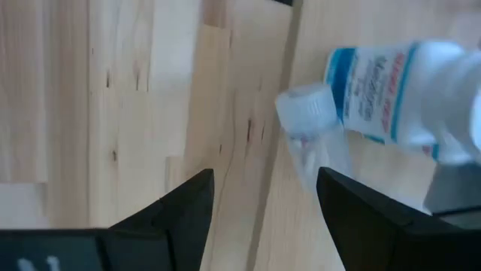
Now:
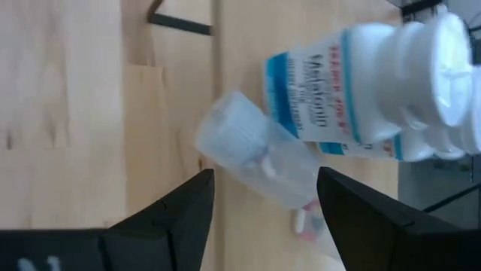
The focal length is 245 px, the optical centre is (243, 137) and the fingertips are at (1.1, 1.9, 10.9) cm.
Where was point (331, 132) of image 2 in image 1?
[372, 126]
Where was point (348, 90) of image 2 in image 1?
[399, 96]
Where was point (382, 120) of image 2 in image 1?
[419, 128]
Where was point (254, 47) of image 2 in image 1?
[328, 36]
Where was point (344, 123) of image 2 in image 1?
[386, 121]
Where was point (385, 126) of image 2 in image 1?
[421, 133]
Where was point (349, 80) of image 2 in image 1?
[402, 88]
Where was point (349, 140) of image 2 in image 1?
[386, 136]
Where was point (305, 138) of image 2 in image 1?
[348, 126]
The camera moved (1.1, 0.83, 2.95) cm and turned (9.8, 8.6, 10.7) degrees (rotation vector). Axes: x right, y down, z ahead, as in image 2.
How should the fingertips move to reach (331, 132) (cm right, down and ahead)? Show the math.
Match in image 1: (372, 126)
Lens distortion: small
Without the rotation = (372, 126) rotated by (-9.8, -8.6, -10.7) degrees = (328, 148)
Parallax in y = 148 - 132 = 16 px
Pixels from centre = 148 - 137 = 11 px
Depth = (focal length * move down - pixels from centre * move ahead) / parallax = (245 * 0.83 - 11 * 2.95) / 16 = (203.35 - 32.45) / 16 = 170.9 / 16 = 10.7 cm
Right of the camera = (x - centre x) * depth / focal length = (331 - 243) * 10.7 / 245 = 3.8 cm
Down from the camera = (y - centre y) * depth / focal length = (132 - 137) * 10.7 / 245 = -0.2 cm
From the fingertips = (right, down, depth) - fingertips = (3.8, -0.2, 10.7) - (1.1, 1.9, 10.9) = (2.7, -2.1, -0.2) cm
Between the fingers? no
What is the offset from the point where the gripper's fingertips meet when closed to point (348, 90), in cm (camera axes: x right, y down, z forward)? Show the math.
Match in image 1: (399, 96)
Lens distortion: small
Without the rotation = (399, 96) rotated by (-9.8, -8.6, -10.7) degrees = (344, 117)
Parallax in y = 117 - 90 = 27 px
Pixels from centre = 117 - 137 = -20 px
Depth = (focal length * move down - pixels from centre * move ahead) / parallax = (245 * 0.83 - (-20) * 2.95) / 27 = (203.35 - (-59)) / 27 = 262.35 / 27 = 9.7 cm
Right of the camera = (x - centre x) * depth / focal length = (348 - 243) * 9.7 / 245 = 4.2 cm
Down from the camera = (y - centre y) * depth / focal length = (90 - 137) * 9.7 / 245 = -1.9 cm
From the fingertips = (right, down, depth) - fingertips = (4.2, -1.9, 9.7) - (1.1, 1.9, 10.9) = (3.1, -3.8, -1.2) cm
Between the fingers? no
